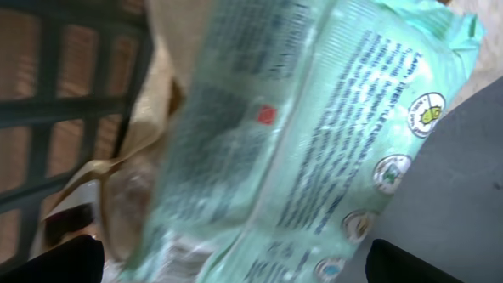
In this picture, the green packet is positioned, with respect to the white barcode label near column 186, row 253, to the right.
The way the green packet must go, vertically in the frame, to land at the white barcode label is down.
